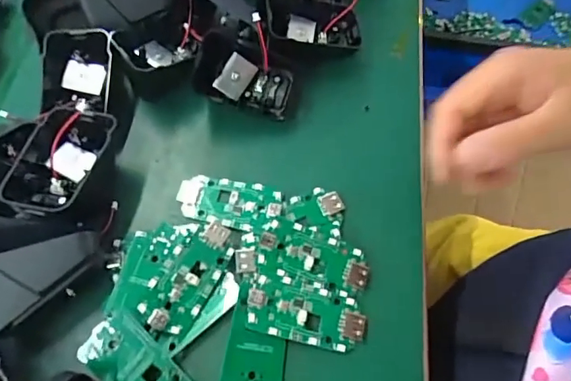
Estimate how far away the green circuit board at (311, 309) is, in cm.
26.9
